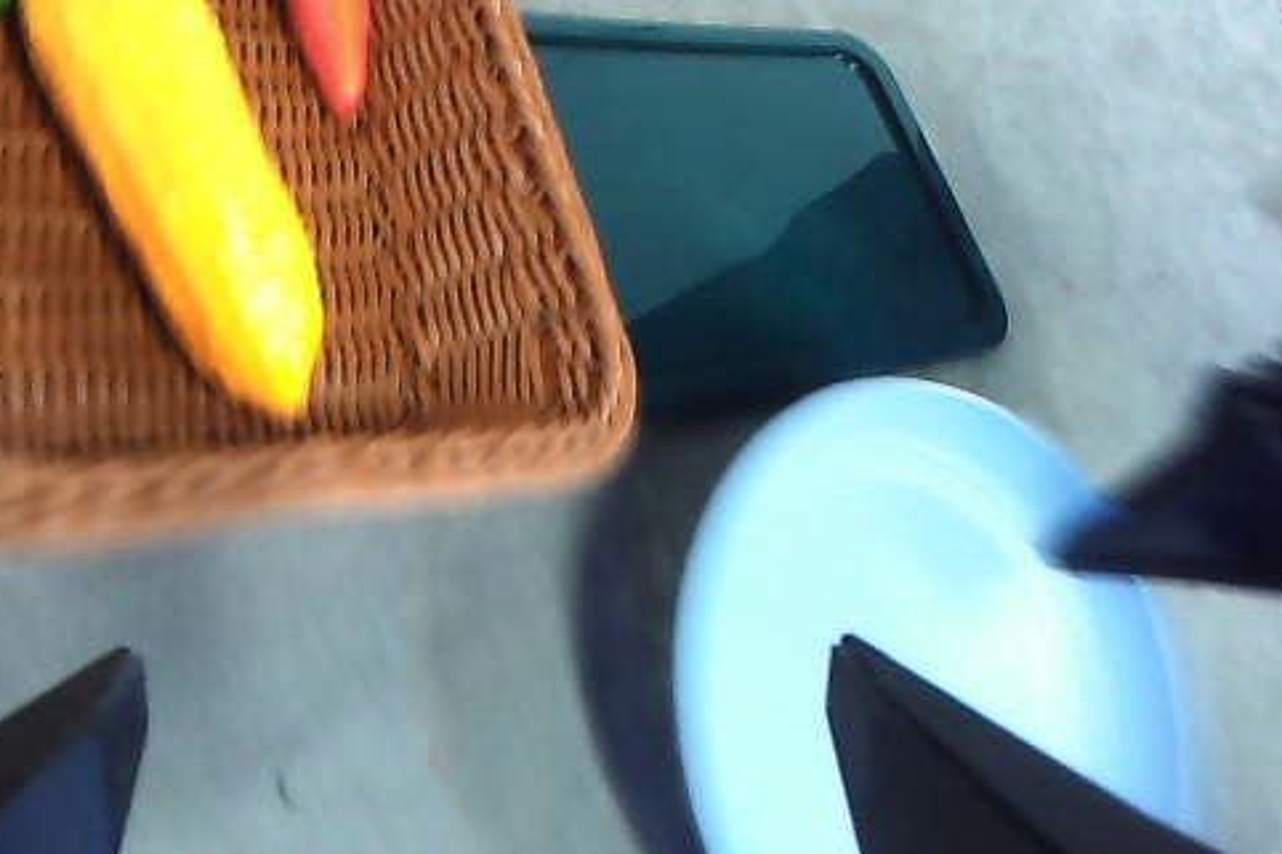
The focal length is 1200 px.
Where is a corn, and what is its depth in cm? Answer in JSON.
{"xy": [126, 38], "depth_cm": 30.4}
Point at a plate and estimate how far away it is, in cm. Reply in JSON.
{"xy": [887, 509], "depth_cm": 43.2}
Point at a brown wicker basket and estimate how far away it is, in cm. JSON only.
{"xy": [1, 381], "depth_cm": 29.7}
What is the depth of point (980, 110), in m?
0.62
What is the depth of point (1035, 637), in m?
0.44
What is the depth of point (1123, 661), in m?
0.43
